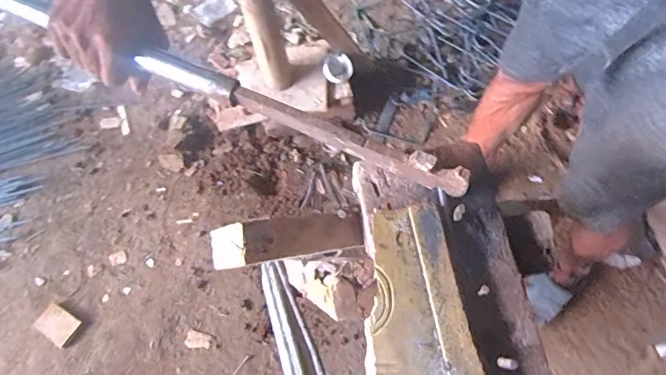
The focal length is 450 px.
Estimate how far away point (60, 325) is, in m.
1.042
